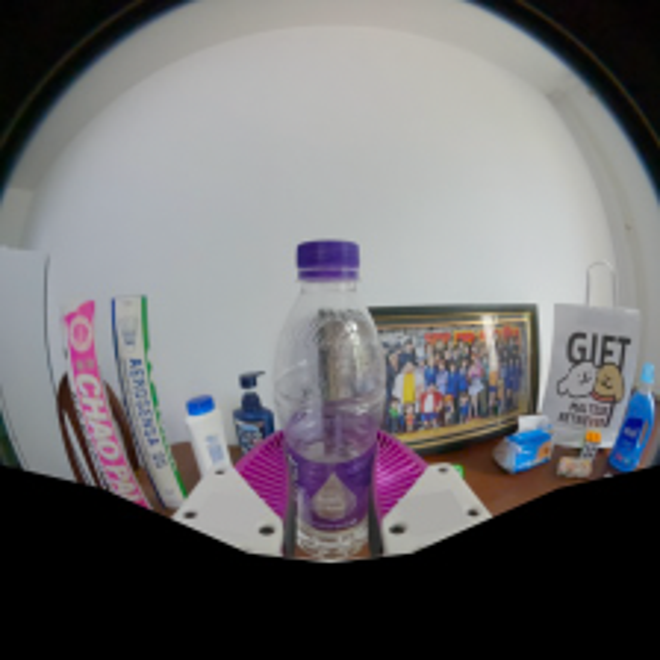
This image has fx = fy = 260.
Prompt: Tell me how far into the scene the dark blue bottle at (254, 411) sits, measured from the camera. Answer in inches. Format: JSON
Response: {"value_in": 16.8}

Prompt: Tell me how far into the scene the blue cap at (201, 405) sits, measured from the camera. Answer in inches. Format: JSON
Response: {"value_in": 15.4}

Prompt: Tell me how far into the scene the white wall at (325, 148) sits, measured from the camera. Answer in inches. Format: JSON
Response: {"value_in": 21.9}

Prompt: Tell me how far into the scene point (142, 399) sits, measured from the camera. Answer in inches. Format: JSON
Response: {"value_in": 11.9}

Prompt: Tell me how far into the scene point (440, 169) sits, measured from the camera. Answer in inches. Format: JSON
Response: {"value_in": 22.7}

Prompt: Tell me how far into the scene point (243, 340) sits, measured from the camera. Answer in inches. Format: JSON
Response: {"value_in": 22.7}

